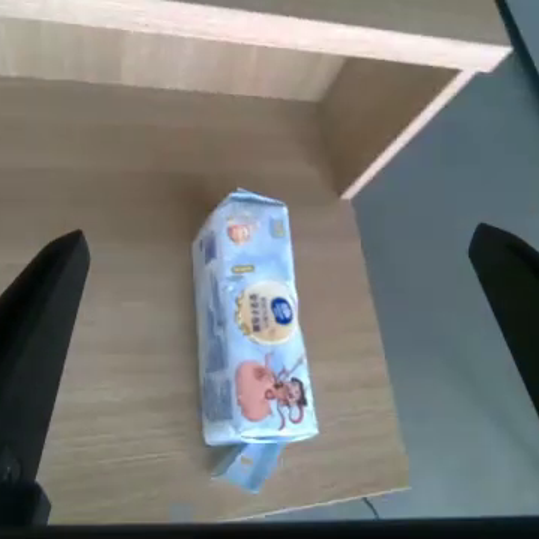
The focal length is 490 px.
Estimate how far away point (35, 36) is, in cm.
48.9
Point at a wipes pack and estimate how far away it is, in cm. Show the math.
Position in the image: (256, 381)
Opposite edges: (238, 190), (261, 442)
Size in pixels = √((261 − 238)² + (442 − 190)²) = 253 px
Real size ≈ 22.0 cm
Distance from the camera = focal length × real size ÷ size in pixels = 490 × 22.0 ÷ 253 = 42.6 cm
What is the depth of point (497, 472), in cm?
132.1
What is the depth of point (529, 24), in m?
1.86
